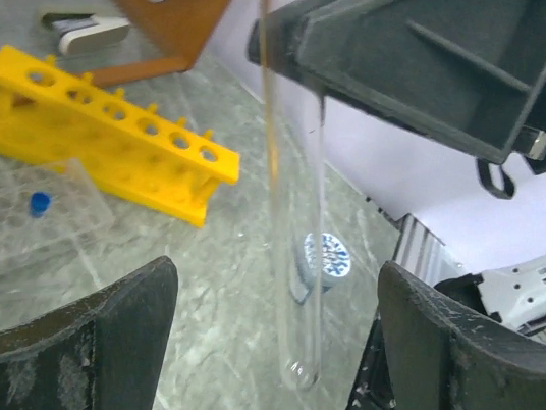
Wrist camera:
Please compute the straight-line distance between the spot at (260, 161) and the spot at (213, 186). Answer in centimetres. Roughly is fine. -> ~17 cm
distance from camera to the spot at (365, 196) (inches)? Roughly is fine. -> It's about 31 in away.
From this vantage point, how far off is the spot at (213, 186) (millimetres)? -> It's 484 mm away.
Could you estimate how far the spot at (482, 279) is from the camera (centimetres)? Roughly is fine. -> 48 cm from the camera.
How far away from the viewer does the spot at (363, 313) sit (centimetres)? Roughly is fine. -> Its depth is about 58 cm.
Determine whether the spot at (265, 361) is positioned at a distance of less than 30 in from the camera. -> Yes.
